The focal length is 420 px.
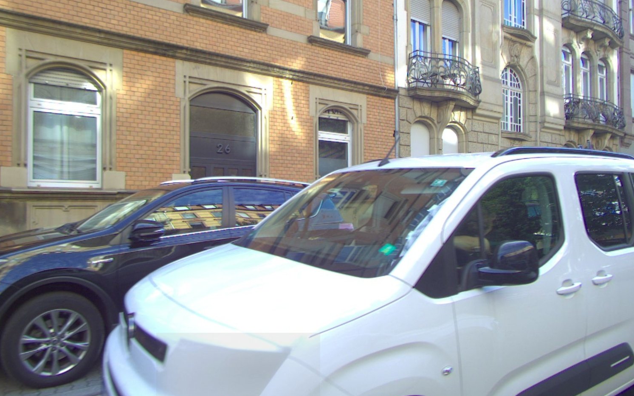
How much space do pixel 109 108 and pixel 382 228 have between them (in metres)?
5.56

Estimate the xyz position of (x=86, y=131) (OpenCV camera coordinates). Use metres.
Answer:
(-4.14, -1.15, 7.22)

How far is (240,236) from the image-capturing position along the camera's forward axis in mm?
3037

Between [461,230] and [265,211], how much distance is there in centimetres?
140

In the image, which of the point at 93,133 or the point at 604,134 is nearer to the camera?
the point at 93,133

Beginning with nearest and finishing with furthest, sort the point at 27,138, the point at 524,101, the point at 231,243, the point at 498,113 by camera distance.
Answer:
the point at 231,243 → the point at 27,138 → the point at 498,113 → the point at 524,101

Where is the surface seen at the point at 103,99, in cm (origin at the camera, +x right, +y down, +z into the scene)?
(-365, -162, 688)

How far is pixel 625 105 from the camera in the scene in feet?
62.2

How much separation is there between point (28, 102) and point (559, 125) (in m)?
16.1

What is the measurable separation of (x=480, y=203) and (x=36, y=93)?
7.47m

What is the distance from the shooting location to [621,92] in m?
18.6

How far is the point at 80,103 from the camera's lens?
6.89m

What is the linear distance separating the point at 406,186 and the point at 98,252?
8.27 feet

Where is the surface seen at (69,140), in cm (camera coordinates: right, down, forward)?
(-439, -97, 710)

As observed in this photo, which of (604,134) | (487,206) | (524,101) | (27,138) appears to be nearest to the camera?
(487,206)

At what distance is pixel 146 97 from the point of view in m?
7.26

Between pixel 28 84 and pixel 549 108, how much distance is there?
1541 centimetres

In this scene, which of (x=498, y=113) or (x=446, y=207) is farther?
(x=498, y=113)

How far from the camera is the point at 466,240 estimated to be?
2.31 meters

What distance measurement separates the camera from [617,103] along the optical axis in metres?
18.6

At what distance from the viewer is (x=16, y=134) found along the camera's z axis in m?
6.15

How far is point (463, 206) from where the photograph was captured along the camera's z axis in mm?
2119

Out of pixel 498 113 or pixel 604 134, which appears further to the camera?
pixel 604 134
